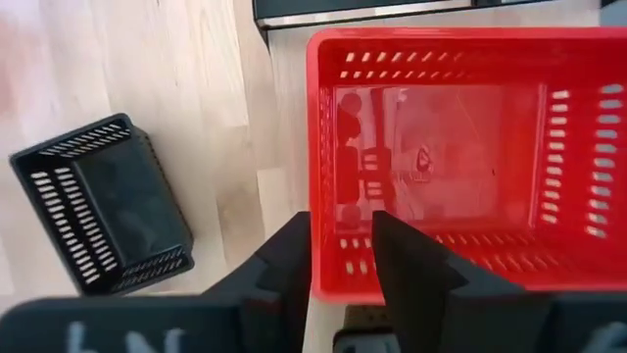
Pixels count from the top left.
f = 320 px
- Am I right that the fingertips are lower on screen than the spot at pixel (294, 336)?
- no
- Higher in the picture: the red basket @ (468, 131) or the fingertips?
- the red basket @ (468, 131)
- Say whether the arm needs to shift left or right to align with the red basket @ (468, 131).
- right
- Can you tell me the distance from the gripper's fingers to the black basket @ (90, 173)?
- 33 cm
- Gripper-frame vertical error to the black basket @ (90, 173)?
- down 6 cm
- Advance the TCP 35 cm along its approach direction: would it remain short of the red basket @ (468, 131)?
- no
